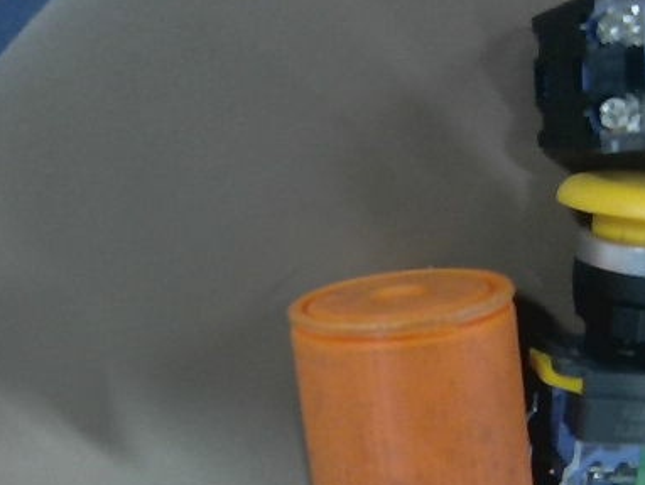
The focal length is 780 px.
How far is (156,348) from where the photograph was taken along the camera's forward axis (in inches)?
7.21

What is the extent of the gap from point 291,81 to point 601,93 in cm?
6.5

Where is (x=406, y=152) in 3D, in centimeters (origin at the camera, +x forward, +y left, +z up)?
(18.0, -1.9, 2.0)

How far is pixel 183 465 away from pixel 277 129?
3.29 inches

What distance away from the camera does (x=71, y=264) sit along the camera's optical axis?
0.179 m

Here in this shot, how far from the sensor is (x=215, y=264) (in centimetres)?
18.1

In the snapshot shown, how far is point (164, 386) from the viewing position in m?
0.184

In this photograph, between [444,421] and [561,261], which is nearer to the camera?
[444,421]

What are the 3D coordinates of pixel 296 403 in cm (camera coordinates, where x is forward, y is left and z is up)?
(18.7, 0.6, -3.8)

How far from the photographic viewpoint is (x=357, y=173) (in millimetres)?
180

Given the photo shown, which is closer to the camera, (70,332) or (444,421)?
(444,421)

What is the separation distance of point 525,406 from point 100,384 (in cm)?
9.9

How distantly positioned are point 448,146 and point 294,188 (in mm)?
36

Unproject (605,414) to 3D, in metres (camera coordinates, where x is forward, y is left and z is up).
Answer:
(0.162, -0.058, -0.035)

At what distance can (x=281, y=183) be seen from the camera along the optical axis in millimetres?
179

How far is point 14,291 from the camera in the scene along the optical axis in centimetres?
17.9

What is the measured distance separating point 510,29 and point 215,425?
0.114 metres

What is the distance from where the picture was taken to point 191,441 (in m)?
0.187

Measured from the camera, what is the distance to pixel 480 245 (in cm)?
18.5

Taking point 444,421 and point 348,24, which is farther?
point 348,24
